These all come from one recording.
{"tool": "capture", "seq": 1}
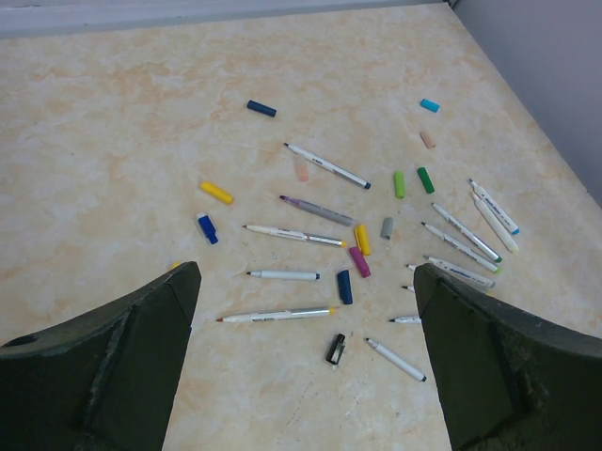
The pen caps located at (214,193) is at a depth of 0.45 meters.
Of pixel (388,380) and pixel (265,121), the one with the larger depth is pixel (265,121).
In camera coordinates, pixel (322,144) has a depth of 0.54 meters.
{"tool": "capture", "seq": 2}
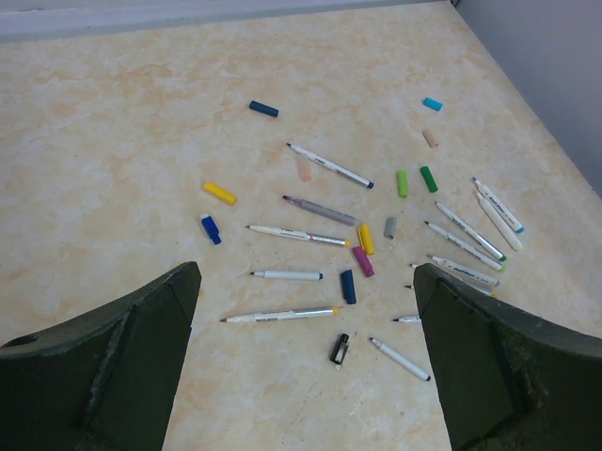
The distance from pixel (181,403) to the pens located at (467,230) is 0.44 meters.
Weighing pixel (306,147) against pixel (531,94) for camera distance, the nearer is pixel (306,147).
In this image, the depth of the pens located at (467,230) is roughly 0.54 meters.
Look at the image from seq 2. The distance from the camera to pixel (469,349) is 0.10 meters.
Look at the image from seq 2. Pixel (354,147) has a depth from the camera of 0.55 meters.
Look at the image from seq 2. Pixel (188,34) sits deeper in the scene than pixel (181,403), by 0.19 meters.
